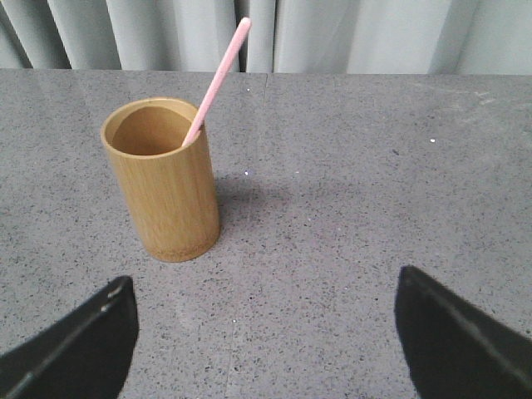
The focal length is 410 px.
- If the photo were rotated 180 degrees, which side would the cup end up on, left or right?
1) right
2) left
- 1)
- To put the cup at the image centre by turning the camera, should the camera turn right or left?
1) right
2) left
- 2)
